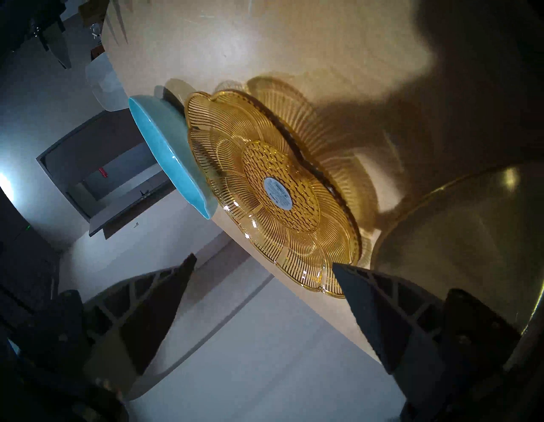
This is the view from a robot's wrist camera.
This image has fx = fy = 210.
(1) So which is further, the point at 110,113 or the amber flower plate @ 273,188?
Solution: point at 110,113
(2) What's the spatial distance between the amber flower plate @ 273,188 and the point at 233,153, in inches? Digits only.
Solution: 2.4
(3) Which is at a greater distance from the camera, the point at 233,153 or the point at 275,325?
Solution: point at 275,325
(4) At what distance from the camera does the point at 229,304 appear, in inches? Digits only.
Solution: 67.3
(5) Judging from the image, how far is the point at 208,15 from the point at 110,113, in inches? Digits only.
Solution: 155.0
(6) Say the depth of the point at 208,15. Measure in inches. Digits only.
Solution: 5.0
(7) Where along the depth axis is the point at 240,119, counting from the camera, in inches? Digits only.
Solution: 6.7
